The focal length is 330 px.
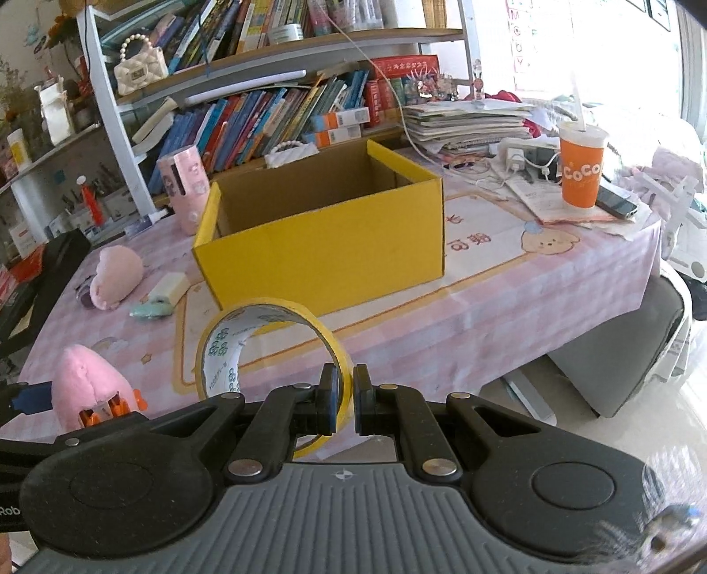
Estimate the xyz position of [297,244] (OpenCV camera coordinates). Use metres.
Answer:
(-0.038, -0.043, 0.288)

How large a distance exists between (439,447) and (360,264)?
26.4cm

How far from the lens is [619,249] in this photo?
1.172ft

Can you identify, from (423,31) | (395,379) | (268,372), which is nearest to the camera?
(268,372)

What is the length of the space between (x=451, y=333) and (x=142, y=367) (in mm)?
346

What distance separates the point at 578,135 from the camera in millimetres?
336

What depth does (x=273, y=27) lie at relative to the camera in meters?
0.604

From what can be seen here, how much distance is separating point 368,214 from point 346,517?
269 millimetres

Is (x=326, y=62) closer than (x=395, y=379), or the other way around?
(x=395, y=379)

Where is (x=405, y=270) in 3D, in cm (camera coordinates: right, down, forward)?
(6.7, -2.4, 33.9)

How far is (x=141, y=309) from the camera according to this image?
385mm

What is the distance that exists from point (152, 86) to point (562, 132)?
2.638ft

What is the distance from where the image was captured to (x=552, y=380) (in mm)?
952

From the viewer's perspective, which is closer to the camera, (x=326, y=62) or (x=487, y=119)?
(x=487, y=119)

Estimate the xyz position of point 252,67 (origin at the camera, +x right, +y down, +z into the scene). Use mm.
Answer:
(-230, -593, 696)

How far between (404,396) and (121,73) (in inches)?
33.02

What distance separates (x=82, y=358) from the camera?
123 millimetres

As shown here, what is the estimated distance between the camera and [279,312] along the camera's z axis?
15.0 centimetres

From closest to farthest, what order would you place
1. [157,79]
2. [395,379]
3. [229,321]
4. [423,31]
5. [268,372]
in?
1. [229,321]
2. [268,372]
3. [395,379]
4. [157,79]
5. [423,31]

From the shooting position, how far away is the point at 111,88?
525 mm

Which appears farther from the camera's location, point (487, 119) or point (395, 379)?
point (487, 119)

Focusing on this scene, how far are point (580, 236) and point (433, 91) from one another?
0.620m

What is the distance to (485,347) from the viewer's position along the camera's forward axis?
1.185 ft
